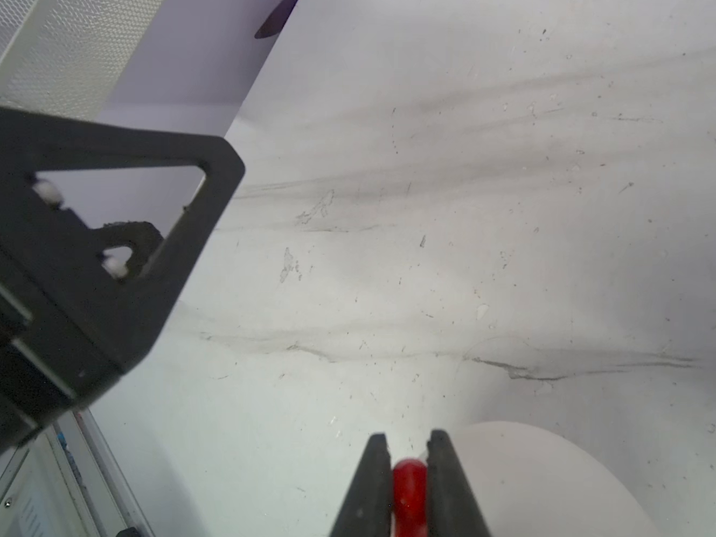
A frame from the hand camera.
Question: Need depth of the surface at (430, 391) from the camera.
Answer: approx. 24.2 centimetres

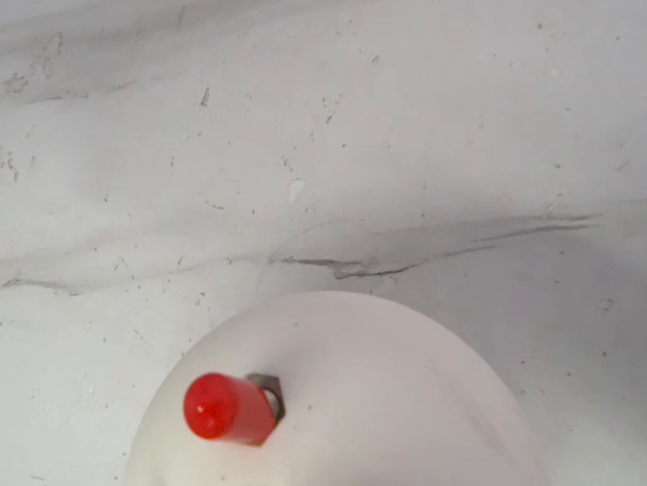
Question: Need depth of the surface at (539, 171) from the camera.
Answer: approx. 23.9 centimetres

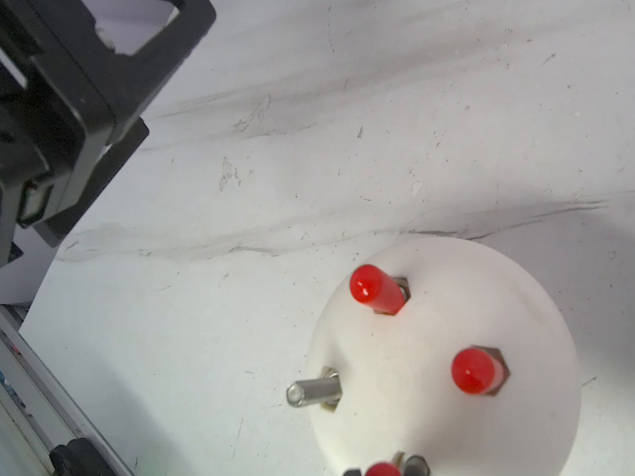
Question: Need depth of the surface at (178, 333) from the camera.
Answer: approx. 35.0 centimetres

